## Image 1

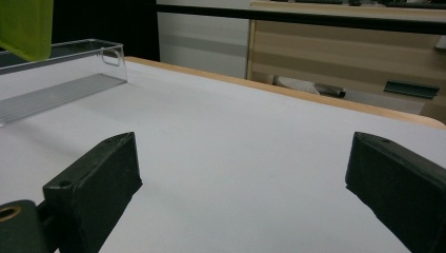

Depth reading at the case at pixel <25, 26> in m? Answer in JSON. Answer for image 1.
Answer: {"result_m": 0.226}
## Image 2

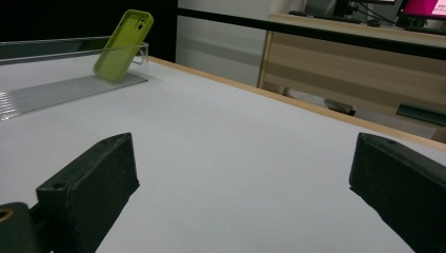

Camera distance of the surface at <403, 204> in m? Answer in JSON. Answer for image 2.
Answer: {"result_m": 0.074}
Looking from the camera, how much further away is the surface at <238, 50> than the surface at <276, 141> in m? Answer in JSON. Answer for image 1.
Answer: {"result_m": 1.232}
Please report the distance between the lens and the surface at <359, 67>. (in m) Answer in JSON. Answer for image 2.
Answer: {"result_m": 1.245}
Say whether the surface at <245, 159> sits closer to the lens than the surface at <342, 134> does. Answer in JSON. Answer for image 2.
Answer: {"result": true}
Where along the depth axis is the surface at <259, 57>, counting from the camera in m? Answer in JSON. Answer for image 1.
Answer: {"result_m": 1.516}
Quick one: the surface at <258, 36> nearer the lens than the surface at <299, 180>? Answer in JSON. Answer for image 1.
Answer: {"result": false}
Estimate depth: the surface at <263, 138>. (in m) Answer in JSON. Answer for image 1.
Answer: {"result_m": 0.299}
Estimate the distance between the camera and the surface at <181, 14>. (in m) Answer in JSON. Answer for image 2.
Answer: {"result_m": 1.370}
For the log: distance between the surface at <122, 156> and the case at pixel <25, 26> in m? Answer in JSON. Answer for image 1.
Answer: {"result_m": 0.242}
